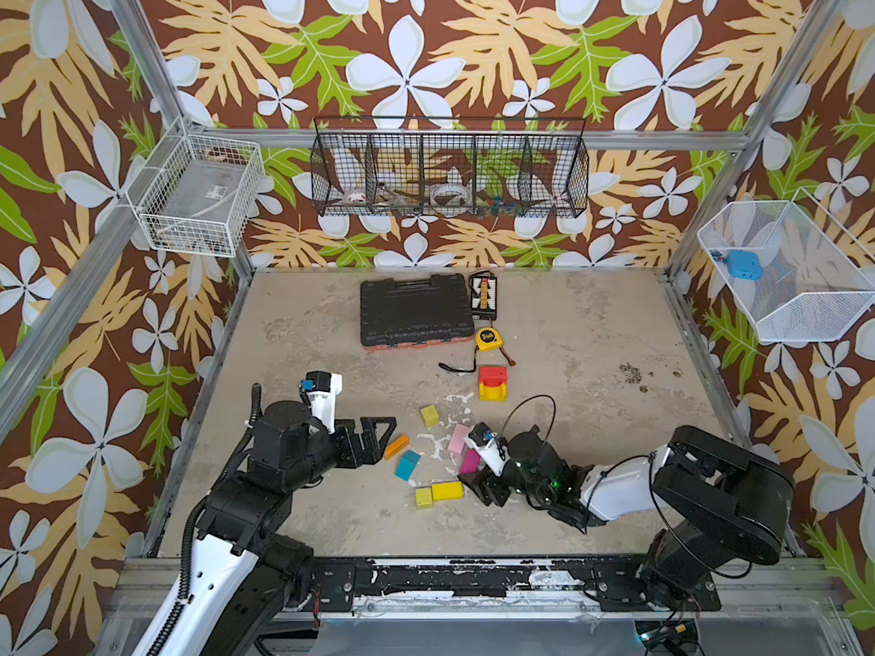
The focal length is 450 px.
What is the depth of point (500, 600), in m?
0.747
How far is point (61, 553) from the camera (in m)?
0.640
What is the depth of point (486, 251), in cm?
122.9
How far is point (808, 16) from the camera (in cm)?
78.4
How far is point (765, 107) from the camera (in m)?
0.890
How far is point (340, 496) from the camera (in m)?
0.855
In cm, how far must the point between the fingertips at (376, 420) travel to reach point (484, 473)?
21.8
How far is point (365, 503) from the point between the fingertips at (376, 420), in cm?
21.8
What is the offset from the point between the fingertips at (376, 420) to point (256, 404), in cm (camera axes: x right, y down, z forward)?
-12.0, -6.6, -19.5
